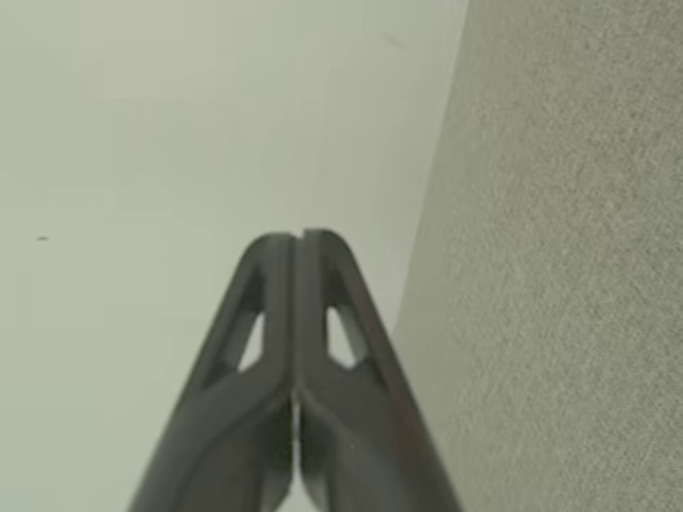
### is point <16, 505> nearer to camera compared to point <673, 414>
A) No
B) Yes
A

### how far away is point <659, 437> from the camera in this shot
A) 0.23 meters
B) 0.14 meters
C) 0.39 meters
A

### For this image, determine the depth of point <395, 117>.
A) 0.62 meters
B) 1.31 meters
C) 0.90 meters
A

### Determine whether point <365, 129> is positioned at a distance of less than 0.4 meters from the camera.
A) No
B) Yes
A

